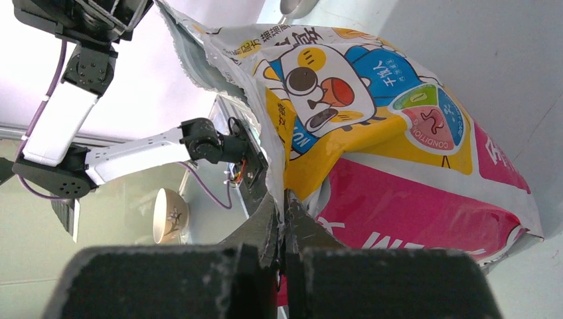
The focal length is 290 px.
- Find the depth of the point at (x=14, y=30). Tell me briefly.
- 24.9 in.
- Next: the point at (x=248, y=282) or the point at (x=281, y=44), which is closer to the camera? Tell me briefly.
- The nearer one is the point at (x=248, y=282).
- At what distance from the camera does the point at (x=302, y=156) appear? Tell me briefly.
- Somewhere near 6.0 in.
- the point at (x=92, y=222) or the point at (x=532, y=108) nearer to camera
Tell me briefly.
- The point at (x=532, y=108) is the nearer one.
- Has the point at (x=406, y=193) got more than 13 in of space between it and the camera?
- No
